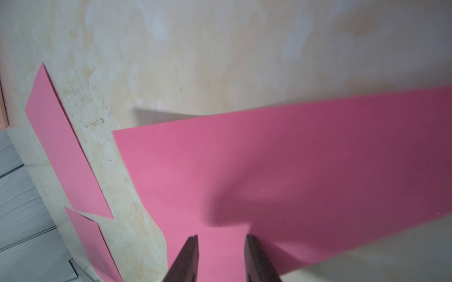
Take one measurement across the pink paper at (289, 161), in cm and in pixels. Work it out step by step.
True size ≈ 7.5 cm
Opposite edges: (281, 106), (305, 265)
Size in pixels = √((305 − 281)² + (265 − 106)²) = 161 px
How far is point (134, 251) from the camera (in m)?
0.21
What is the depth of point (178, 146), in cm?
10.0
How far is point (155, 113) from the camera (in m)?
0.11
